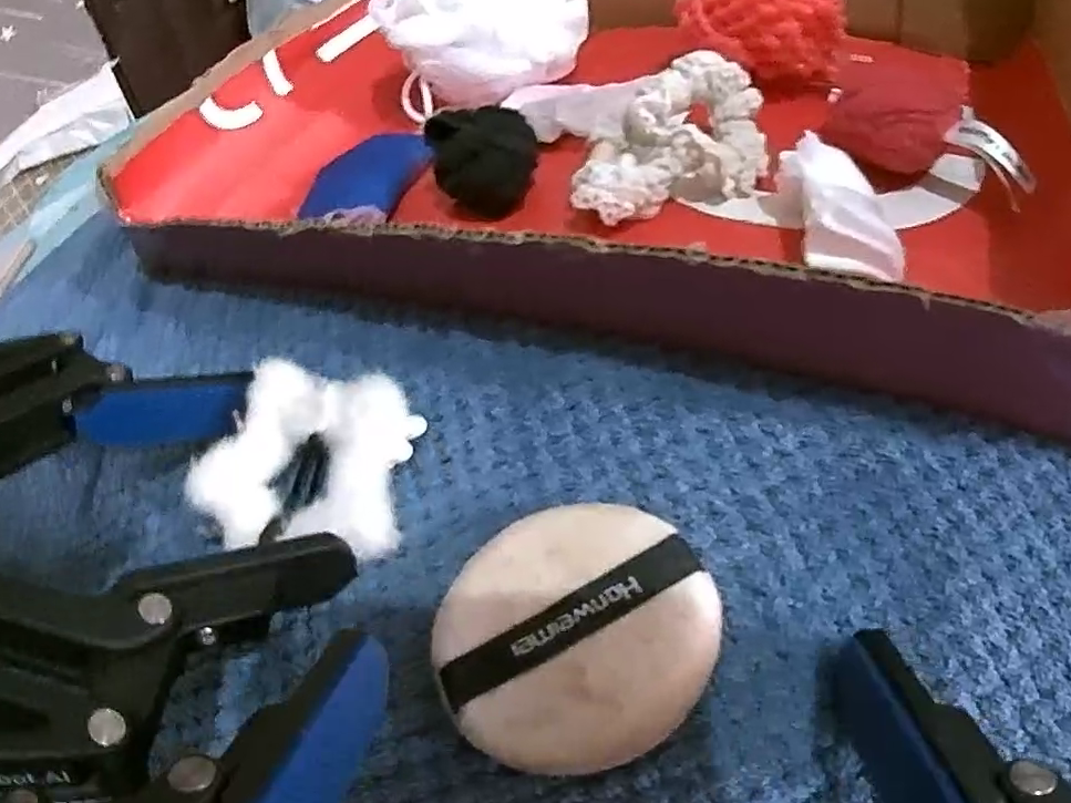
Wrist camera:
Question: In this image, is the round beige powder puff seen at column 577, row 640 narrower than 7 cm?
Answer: Yep

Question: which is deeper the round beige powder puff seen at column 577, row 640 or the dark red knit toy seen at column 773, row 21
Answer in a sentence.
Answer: Of the round beige powder puff seen at column 577, row 640 and the dark red knit toy seen at column 773, row 21, the one farther from the camera is the dark red knit toy.

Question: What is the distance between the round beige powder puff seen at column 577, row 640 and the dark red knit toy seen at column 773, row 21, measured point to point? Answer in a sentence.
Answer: The dark red knit toy seen at column 773, row 21 lies at a distance from the round beige powder puff seen at column 577, row 640 of about 23.7 cm.

